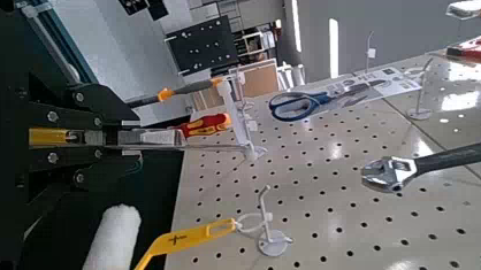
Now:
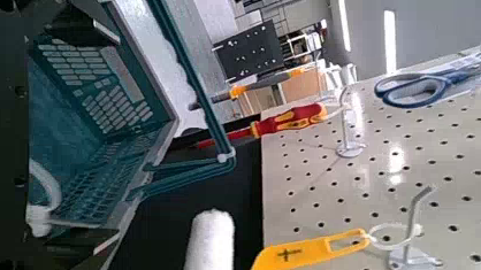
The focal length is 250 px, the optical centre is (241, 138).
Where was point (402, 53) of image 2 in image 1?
[343, 61]
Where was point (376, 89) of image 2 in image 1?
[271, 103]
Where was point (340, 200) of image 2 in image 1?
[237, 195]
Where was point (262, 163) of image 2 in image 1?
[183, 162]
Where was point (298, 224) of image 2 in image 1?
[201, 215]
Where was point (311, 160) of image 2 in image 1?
[222, 160]
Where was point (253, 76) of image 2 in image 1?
[207, 70]
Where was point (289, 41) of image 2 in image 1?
[244, 38]
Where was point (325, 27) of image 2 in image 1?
[279, 26]
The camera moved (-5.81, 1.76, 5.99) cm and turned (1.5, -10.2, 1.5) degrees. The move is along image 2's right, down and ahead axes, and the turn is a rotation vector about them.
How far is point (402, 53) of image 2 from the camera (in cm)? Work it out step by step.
Same point in image 1: (343, 61)
Lens distortion: small
Without the rotation = (343, 61) rotated by (-1.5, 10.2, -1.5) degrees = (396, 58)
Shift in x = 396 − 402 = -6 px, too small to triangulate
Depth ≈ 349.8 cm
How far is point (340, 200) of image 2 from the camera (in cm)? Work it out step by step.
Same point in image 1: (237, 195)
Lens distortion: small
Without the rotation = (237, 195) rotated by (-1.5, 10.2, -1.5) degrees = (284, 202)
Shift in x = 284 − 340 = -56 px
Pixels from centre = 284 − 241 = 43 px
Depth = (focal length × move right − pixels from centre × move ahead) / shift = (250 × (-5.81) − 43 × 5.99) / (-56) = (-1452.5 − 257.57) / (-56) = -1710.07 / (-56) = 30.5 cm
